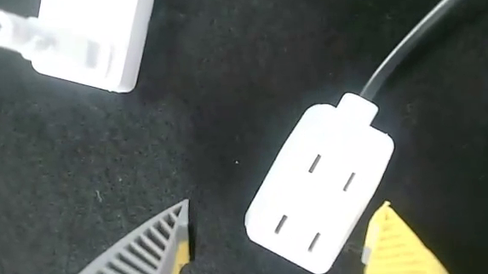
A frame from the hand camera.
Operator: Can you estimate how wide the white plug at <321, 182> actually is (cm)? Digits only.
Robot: 3.1
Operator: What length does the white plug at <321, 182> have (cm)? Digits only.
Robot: 5.5
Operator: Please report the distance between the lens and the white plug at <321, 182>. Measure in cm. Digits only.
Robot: 11.8
